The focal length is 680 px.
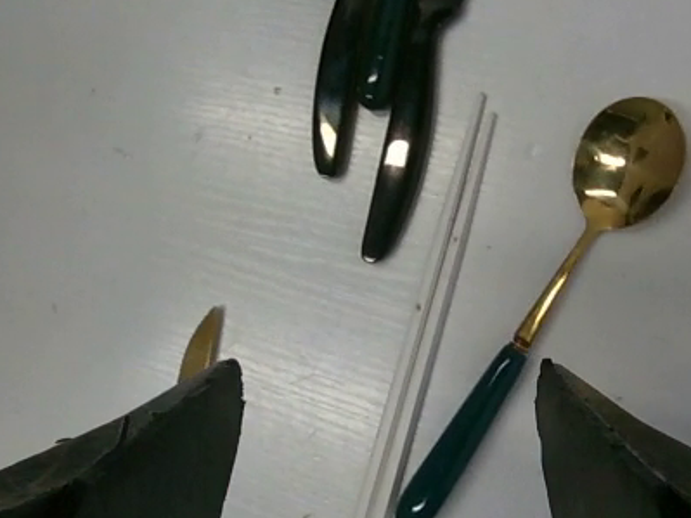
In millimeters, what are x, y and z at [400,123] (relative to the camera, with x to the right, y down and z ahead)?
(22, -53, 268)

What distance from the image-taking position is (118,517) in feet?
0.294

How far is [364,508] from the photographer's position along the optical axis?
10.75 inches

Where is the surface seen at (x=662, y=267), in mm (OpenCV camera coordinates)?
(118, 3, 243)

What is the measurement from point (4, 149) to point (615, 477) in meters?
0.323

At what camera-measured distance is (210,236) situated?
0.980 ft

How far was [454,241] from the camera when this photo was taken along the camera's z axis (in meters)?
0.265

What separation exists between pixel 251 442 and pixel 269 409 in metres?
0.016

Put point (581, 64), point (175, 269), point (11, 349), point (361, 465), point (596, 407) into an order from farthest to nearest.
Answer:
point (11, 349) > point (175, 269) > point (361, 465) > point (581, 64) > point (596, 407)

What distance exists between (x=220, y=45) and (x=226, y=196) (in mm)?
64

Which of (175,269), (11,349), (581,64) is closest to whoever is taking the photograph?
(581,64)

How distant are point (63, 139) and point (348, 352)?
0.537ft

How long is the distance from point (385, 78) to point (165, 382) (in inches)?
6.29

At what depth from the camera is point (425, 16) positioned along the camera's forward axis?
0.878 feet

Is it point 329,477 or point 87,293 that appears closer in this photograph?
point 329,477

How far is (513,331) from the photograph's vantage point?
0.849ft

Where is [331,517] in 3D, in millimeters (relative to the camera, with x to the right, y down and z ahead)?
(-6, 107, 279)

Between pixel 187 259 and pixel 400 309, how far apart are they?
9.7 cm

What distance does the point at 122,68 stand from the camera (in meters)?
0.314

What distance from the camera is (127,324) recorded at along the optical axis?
31.0 cm

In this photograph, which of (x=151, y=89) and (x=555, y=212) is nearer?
(x=555, y=212)

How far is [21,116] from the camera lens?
32.9 cm

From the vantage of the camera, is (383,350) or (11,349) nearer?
(383,350)
